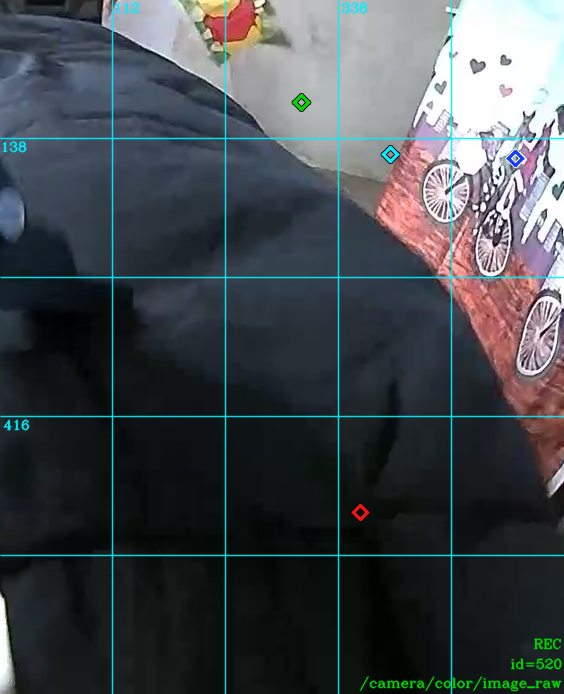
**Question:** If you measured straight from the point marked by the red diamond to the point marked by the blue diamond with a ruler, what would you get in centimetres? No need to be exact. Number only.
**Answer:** 74

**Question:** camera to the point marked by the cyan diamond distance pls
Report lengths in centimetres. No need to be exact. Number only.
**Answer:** 210

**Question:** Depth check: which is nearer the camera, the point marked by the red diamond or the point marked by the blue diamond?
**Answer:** point marked by the red diamond

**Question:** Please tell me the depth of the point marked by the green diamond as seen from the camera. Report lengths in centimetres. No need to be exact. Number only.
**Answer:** 192

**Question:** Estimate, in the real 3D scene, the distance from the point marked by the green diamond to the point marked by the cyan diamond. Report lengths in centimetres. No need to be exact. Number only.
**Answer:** 42

